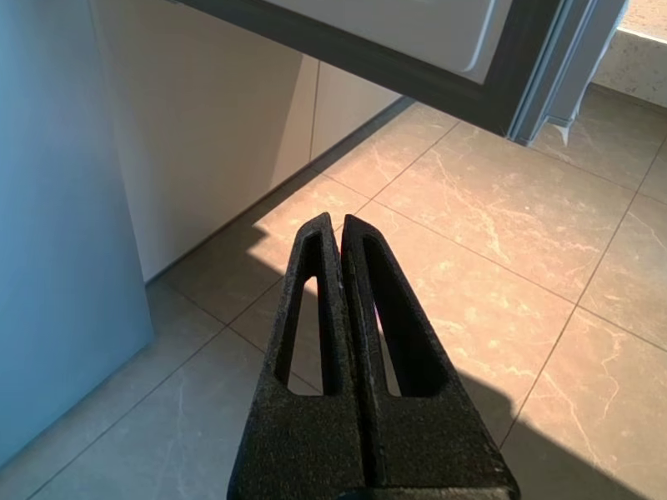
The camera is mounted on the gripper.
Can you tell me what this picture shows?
A black two-fingered gripper points out over a sunlit tiled floor, with pale panels on the left and the corner of a grey-edged door or panel at the top.
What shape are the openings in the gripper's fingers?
They are long, narrow and roughly triangular, tapering toward the tips.
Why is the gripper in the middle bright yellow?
It isn't yellow; it's black.
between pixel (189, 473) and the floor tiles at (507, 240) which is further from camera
the floor tiles at (507, 240)
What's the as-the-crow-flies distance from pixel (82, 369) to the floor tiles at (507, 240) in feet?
approximately 3.7 ft
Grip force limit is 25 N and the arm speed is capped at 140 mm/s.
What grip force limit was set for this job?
The grip force limit is 25 N.
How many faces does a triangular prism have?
Five faces.
